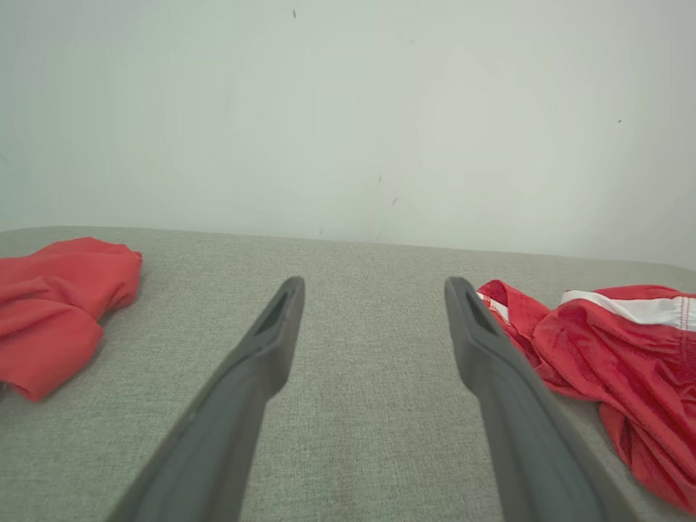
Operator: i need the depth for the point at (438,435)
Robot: 21 centimeters
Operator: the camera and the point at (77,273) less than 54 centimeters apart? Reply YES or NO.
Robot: YES
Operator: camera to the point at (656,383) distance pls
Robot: 20 centimeters
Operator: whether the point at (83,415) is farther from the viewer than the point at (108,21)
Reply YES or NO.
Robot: NO
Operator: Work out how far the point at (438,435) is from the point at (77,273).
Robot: 27 centimeters
